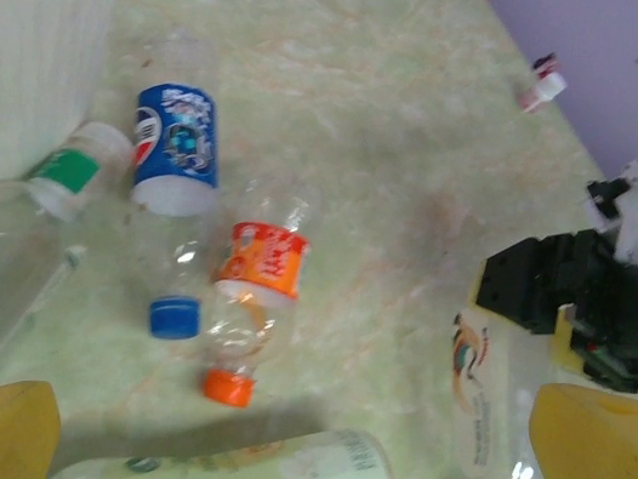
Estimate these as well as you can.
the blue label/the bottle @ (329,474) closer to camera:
The bottle
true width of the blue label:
0.053 metres
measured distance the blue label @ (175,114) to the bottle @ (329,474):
0.240 metres
